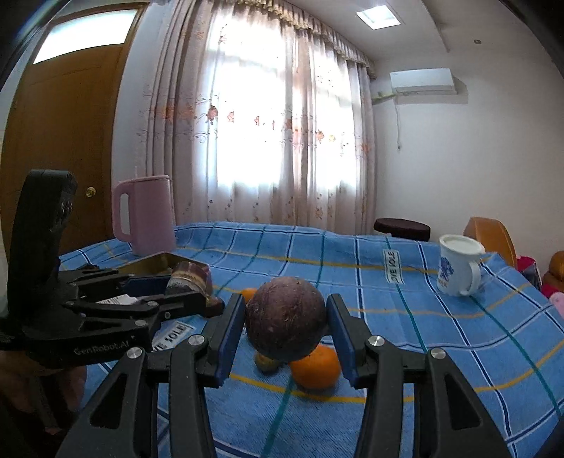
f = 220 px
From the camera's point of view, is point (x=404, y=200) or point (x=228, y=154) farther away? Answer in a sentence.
Of point (x=228, y=154) and point (x=404, y=200), the camera is farther from point (x=404, y=200).
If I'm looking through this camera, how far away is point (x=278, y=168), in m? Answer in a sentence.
Looking through the camera, point (x=278, y=168) is about 1.50 m away.
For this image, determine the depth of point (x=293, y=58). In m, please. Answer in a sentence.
Point (x=293, y=58) has a depth from the camera of 1.27 m.
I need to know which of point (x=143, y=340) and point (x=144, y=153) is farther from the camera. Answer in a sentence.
Between point (x=144, y=153) and point (x=143, y=340), the one that lies farther from the camera is point (x=144, y=153).
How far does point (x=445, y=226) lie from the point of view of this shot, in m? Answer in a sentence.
In this image, the depth of point (x=445, y=226) is roughly 1.89 m.
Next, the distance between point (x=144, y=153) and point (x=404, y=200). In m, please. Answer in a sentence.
The Euclidean distance from point (x=144, y=153) to point (x=404, y=200) measures 2.52 m.
